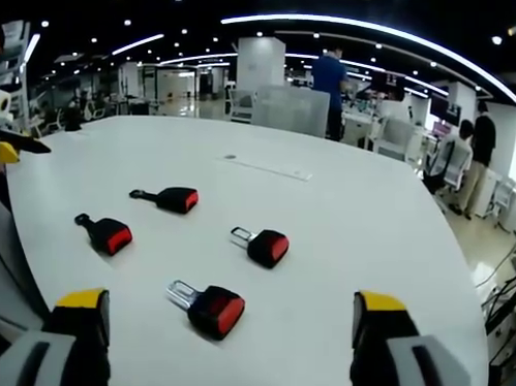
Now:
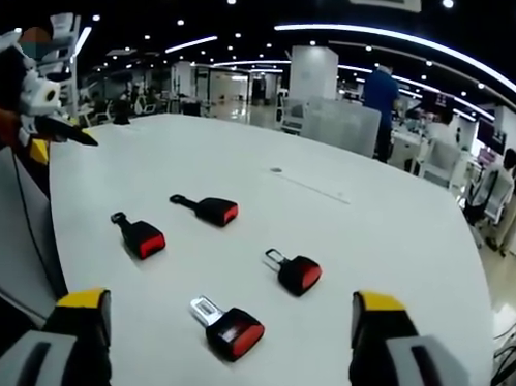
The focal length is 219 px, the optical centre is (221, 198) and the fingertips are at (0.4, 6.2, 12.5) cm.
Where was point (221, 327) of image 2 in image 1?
[202, 307]
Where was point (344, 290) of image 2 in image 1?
[315, 261]
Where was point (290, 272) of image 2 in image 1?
[258, 247]
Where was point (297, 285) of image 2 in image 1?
[267, 258]
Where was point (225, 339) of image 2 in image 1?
[209, 318]
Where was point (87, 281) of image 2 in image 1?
[58, 283]
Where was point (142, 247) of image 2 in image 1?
[109, 243]
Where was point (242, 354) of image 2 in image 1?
[228, 330]
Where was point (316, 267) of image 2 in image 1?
[283, 239]
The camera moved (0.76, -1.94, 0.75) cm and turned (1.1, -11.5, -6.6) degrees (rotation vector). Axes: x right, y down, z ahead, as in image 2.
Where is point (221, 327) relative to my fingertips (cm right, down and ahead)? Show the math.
In image 1: (202, 307)
Lens distortion: too large to triangulate
Depth by eye ≈ 19.4 cm
Right of the camera ≈ 0.0 cm
Down from the camera ≈ 13.2 cm
Offset = (right, down, depth) − fingertips = (0.0, 13.2, 19.4) − (0.4, 6.2, 12.5) = (-0.4, 7.0, 6.9) cm
Between the fingers? no
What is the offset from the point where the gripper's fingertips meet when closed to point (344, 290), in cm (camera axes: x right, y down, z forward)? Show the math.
In image 1: (315, 261)
Lens distortion: too large to triangulate
Depth by eye ≈ 25.9 cm
Right of the camera ≈ 17.8 cm
Down from the camera ≈ 13.4 cm
Offset = (right, down, depth) − fingertips = (17.8, 13.4, 25.9) − (0.4, 6.2, 12.5) = (17.4, 7.2, 13.4) cm
Between the fingers? no
